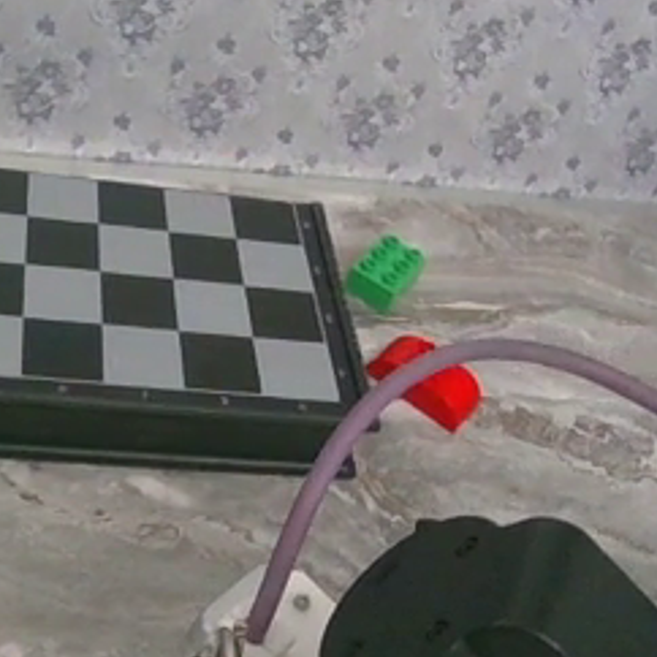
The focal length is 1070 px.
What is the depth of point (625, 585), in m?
0.249
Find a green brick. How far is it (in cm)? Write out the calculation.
Pixel: (386, 272)
Endpoints: (361, 300), (409, 247)
Span in pixels = √((409 − 361)² + (300 − 247)²) = 72 px
Physical span ≈ 4.7 cm
Distance from the camera = focal length × physical span ÷ span in pixels = 1070 × 4.7 ÷ 72 = 69.8 cm
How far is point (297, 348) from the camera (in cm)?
56.1
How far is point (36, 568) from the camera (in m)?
0.484
